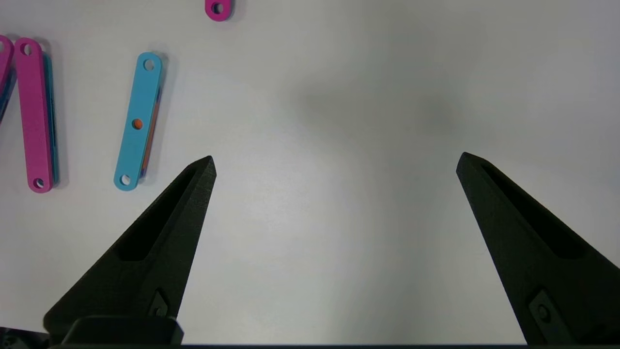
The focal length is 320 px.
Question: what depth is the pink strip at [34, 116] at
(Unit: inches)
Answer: 10 in.

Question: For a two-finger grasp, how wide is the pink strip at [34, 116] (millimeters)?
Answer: 22 mm.

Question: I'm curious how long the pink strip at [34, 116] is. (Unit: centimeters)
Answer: 13 cm.

